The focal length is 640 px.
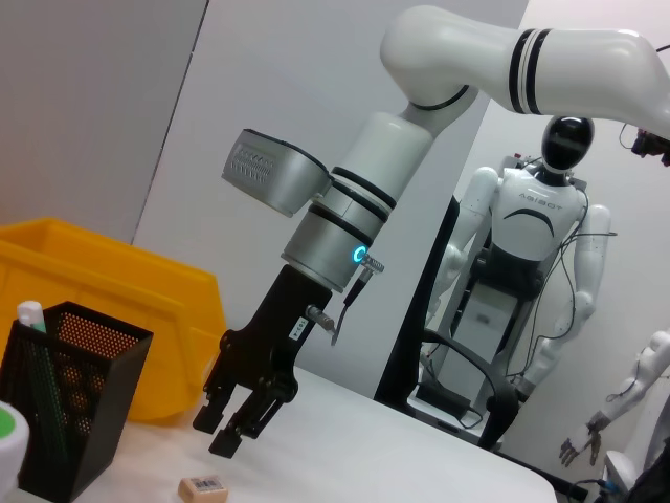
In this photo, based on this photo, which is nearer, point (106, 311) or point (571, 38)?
point (571, 38)

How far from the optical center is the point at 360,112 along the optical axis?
2.794 ft

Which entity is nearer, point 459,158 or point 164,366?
point 164,366

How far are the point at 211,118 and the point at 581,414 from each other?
2.381 m

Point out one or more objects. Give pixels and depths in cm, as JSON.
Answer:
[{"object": "eraser", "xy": [202, 487], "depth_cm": 48.0}]

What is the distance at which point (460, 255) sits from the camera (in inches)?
92.01

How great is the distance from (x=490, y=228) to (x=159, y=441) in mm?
2044

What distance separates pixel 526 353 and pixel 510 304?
303 millimetres

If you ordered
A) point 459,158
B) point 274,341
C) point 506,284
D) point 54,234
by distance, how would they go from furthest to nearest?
point 506,284, point 459,158, point 54,234, point 274,341

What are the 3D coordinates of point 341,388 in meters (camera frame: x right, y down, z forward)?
(0.019, 0.174, 0.827)

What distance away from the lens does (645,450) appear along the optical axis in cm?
255.4

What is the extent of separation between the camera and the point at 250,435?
1.737 ft

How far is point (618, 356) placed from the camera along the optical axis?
8.699 ft

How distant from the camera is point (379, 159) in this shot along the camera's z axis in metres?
0.545

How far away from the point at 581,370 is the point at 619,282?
0.399m

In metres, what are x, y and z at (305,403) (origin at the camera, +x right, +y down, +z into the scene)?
(-0.025, 0.173, 0.735)

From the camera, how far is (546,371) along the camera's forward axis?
2.265 m

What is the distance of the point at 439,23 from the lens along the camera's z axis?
1.705ft
